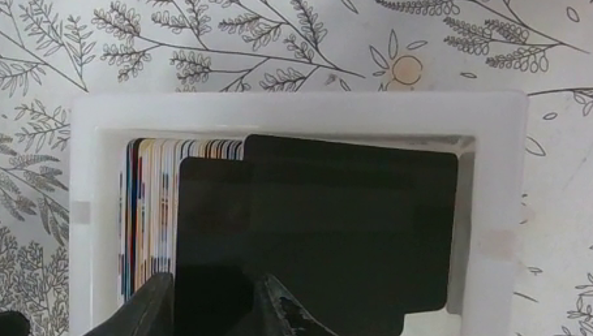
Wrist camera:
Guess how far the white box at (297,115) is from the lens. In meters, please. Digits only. 0.151
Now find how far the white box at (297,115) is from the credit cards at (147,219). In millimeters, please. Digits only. 53
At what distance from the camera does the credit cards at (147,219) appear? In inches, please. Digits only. 6.3
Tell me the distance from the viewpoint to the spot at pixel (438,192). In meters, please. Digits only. 0.176
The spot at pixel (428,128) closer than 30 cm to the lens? Yes.
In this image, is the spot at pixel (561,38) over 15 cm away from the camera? Yes.
